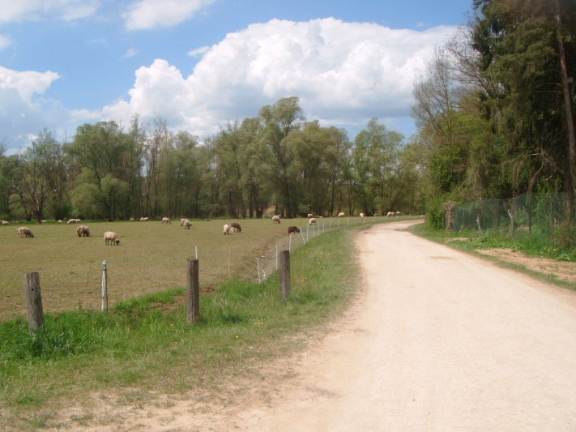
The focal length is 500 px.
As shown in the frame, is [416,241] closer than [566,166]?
No

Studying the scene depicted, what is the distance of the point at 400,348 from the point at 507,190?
29.5 meters

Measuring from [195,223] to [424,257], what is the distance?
188 ft

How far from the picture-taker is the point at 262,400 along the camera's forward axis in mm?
5394

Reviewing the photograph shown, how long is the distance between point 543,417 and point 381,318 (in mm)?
4593

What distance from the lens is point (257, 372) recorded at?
20.8 ft

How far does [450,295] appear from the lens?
38.0 feet

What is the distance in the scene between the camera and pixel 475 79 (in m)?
35.8

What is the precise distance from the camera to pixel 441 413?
4953 mm

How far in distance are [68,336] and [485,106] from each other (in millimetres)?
26153

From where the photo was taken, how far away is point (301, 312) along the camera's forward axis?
9993 millimetres

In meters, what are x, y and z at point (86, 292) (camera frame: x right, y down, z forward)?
(-5.87, 2.22, 14.38)

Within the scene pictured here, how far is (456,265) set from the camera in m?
17.4

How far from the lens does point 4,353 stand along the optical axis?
23.9 ft

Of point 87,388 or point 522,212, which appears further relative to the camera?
point 522,212

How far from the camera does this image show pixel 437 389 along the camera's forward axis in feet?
18.5

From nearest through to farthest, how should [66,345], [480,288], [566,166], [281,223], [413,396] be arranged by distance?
[413,396] < [66,345] < [480,288] < [566,166] < [281,223]

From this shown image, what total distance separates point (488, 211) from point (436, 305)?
70.9 feet

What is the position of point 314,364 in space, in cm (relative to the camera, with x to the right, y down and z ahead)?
(36, 200, 667)

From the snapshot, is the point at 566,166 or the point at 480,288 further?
the point at 566,166

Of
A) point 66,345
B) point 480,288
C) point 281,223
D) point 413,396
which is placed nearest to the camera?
point 413,396

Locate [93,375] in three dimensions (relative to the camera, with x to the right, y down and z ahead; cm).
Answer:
(-242, 199, 615)

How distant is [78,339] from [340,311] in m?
4.94
